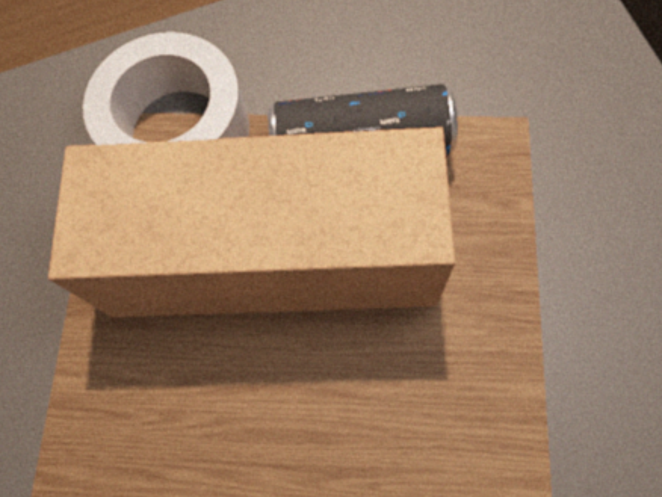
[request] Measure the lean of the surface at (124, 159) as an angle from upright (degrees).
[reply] 90
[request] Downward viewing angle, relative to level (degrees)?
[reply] 70
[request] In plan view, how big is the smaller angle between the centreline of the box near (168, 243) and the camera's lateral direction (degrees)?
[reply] 1
